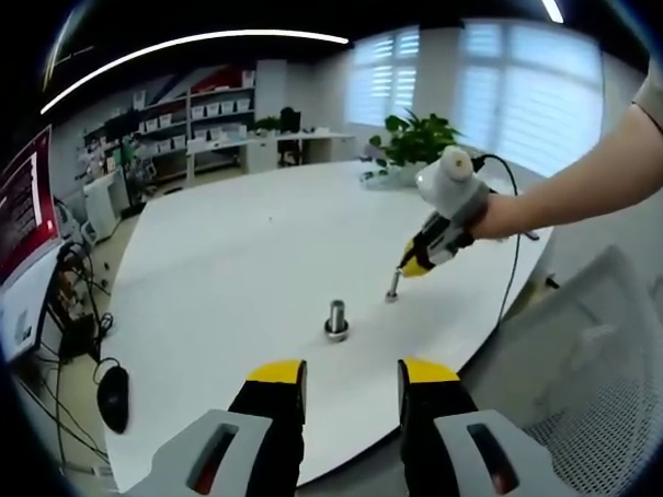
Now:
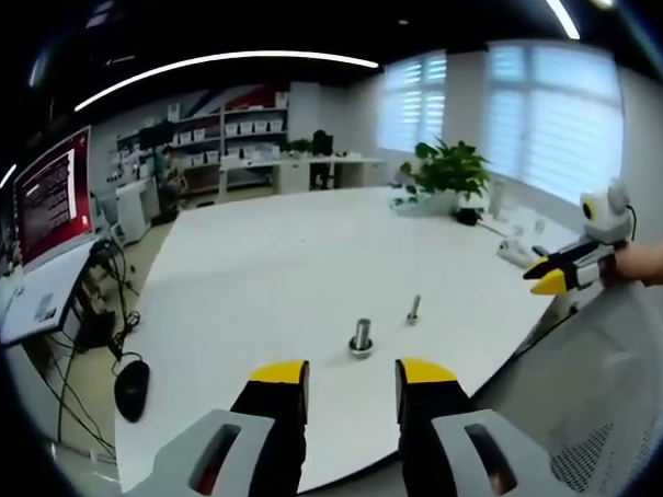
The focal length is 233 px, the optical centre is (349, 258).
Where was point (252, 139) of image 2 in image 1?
[219, 121]
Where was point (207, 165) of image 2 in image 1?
[174, 151]
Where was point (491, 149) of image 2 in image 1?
[464, 122]
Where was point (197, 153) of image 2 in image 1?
[164, 140]
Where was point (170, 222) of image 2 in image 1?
[139, 213]
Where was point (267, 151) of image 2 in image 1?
[234, 131]
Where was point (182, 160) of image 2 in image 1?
[149, 148]
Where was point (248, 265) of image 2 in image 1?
[217, 251]
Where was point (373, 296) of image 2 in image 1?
[346, 274]
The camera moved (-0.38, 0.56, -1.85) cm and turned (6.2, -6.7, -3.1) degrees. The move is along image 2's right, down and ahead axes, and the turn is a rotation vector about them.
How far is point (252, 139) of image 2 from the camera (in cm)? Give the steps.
Match in image 1: (219, 121)
Lens distortion: too large to triangulate
Estimated depth: about 467.9 cm
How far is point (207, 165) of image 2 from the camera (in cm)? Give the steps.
Match in image 1: (174, 151)
Lens distortion: too large to triangulate
Estimated depth: about 445.1 cm
